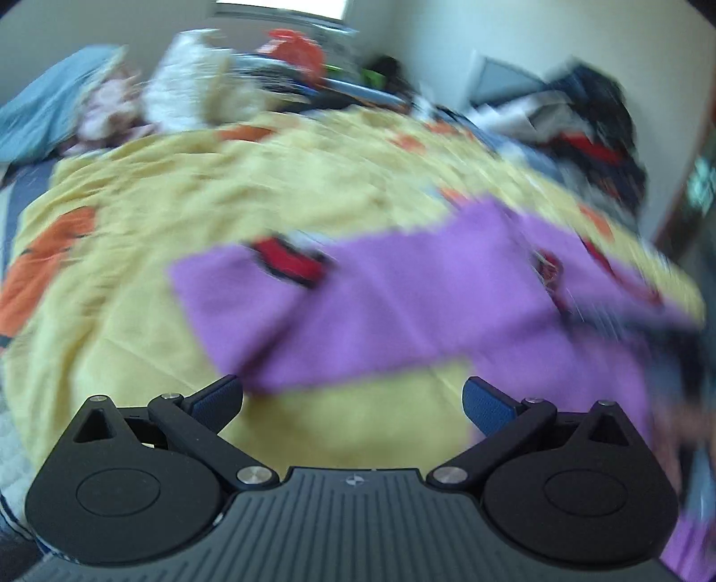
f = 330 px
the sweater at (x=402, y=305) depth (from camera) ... 22.3 cm
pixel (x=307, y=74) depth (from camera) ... 113.5 cm
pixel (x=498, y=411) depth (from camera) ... 10.2 cm
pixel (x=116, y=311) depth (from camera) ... 17.1 cm
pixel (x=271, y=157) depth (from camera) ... 37.4 cm
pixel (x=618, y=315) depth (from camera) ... 27.7 cm
